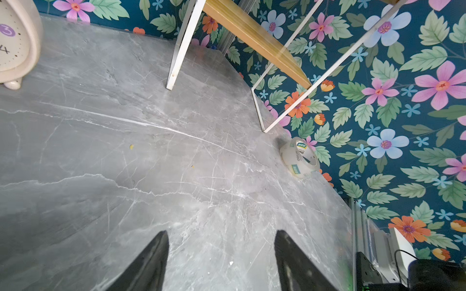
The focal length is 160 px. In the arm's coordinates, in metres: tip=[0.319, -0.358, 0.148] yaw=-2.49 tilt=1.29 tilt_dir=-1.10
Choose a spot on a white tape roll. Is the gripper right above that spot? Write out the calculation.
White tape roll: at (298, 156)
Going straight down, the gripper lands at: (157, 277)
Offset right in the picture: about 0.279 m
Offset up in the picture: about 0.247 m
Picture right, in the arm's axes = (cos(yaw), sin(yaw)) = (cos(-2.49), sin(-2.49)) = (-0.795, -0.606)
Picture up, in the arm's axes = (-sin(yaw), cos(yaw)) = (0.606, -0.795)
Move = offset right * picture right + offset up * picture up = 0.279 * (-0.795, -0.606) + 0.247 * (0.606, -0.795) = (-0.072, -0.365) m
New position = tip + move = (0.319, -0.358) + (-0.072, -0.365) = (0.247, -0.723) m
Distance to move = sqrt((-0.072)^2 + (-0.365)^2) = 0.372 m
Lined up (within 0.02 m)? 0.372 >= 0.02, so no
